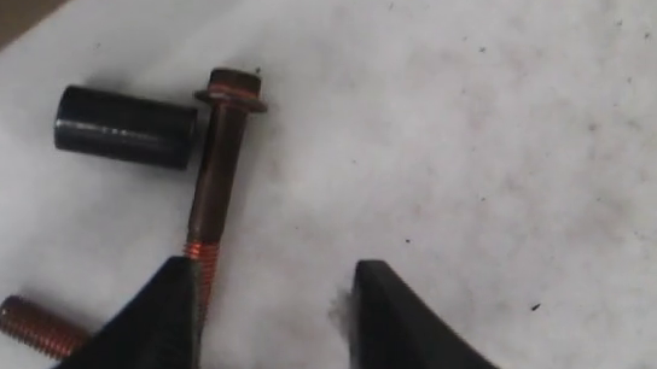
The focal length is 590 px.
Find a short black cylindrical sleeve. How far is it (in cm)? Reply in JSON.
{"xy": [123, 128], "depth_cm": 15.2}
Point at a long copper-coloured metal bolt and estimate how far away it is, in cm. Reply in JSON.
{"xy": [217, 160], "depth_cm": 15.9}
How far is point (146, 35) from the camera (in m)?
0.173
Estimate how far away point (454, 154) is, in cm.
18.4
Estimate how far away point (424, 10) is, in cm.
18.9
